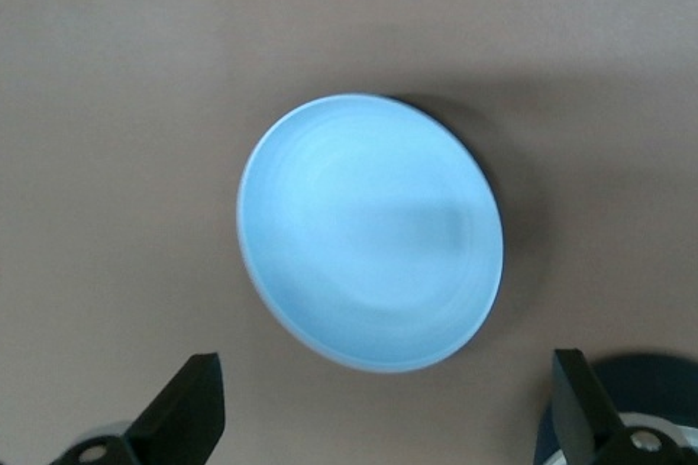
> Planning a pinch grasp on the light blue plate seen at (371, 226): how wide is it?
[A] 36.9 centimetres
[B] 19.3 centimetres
B
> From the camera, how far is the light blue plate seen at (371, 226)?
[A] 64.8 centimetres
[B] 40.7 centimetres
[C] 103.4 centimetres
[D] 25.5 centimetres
B
